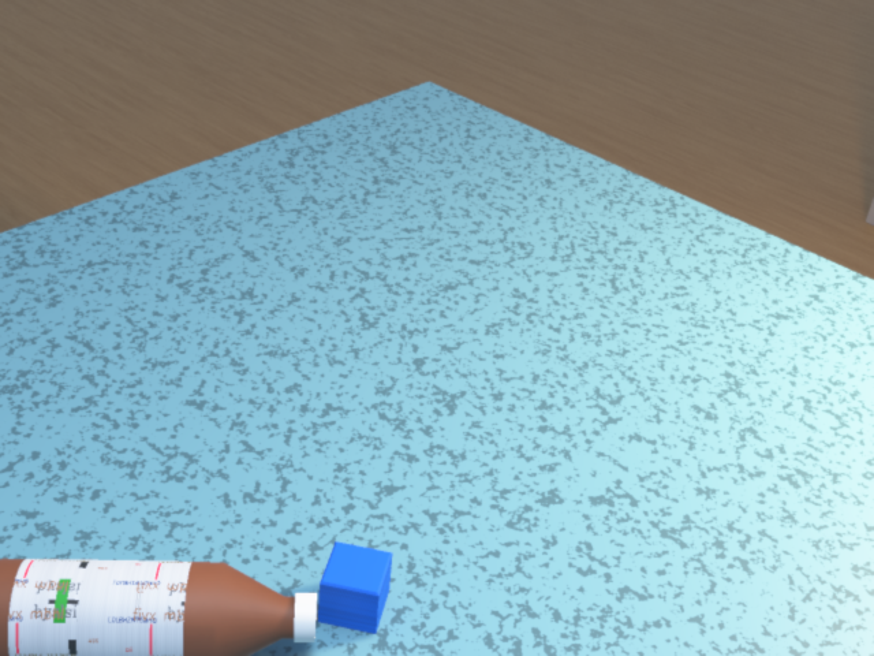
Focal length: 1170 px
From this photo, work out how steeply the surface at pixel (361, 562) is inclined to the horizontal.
0 deg.
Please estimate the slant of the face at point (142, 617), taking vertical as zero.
48 deg.
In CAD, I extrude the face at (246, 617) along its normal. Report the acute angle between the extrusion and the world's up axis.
48 deg.
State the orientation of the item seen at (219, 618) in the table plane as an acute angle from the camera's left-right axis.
3 deg.
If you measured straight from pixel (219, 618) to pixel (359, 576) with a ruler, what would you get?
0.102 metres.
